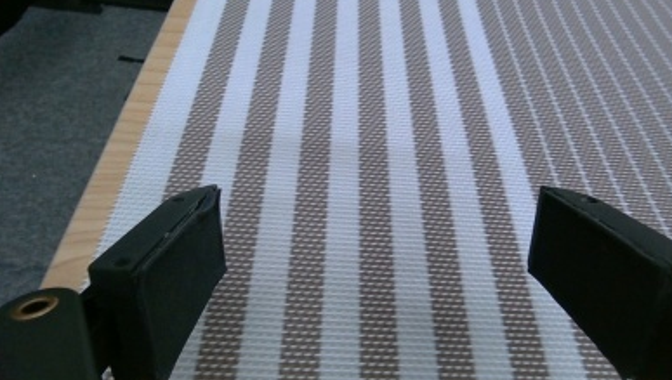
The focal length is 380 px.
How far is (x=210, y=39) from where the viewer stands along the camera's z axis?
17.4 cm

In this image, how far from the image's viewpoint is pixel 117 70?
3.419 feet

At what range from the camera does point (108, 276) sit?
62 millimetres

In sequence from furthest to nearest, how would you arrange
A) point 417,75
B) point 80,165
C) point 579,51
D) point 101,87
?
1. point 101,87
2. point 80,165
3. point 579,51
4. point 417,75

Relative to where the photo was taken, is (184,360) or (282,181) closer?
(184,360)

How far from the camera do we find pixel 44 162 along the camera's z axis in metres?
0.875

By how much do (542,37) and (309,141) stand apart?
14.7cm

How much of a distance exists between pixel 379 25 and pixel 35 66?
1204mm

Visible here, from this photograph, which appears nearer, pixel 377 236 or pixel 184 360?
pixel 184 360

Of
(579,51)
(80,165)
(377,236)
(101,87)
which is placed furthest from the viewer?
(101,87)

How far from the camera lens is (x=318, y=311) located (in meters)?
0.114

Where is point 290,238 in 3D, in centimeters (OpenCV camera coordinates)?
(-1.5, 1.6, 12.6)

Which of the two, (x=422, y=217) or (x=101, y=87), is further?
(x=101, y=87)

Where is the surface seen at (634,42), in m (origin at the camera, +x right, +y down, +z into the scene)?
(0.167, -0.083, 0.204)

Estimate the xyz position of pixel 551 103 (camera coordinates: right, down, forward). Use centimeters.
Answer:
(10.0, -4.0, 17.2)

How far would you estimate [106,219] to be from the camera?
0.408ft

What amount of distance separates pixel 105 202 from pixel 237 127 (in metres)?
0.052

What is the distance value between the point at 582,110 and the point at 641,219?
57 mm

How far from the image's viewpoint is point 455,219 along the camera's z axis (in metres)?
0.135

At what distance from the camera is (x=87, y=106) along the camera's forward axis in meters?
0.968

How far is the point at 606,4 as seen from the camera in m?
0.223

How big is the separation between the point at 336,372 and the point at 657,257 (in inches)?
3.16

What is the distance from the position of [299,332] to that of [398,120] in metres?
0.093
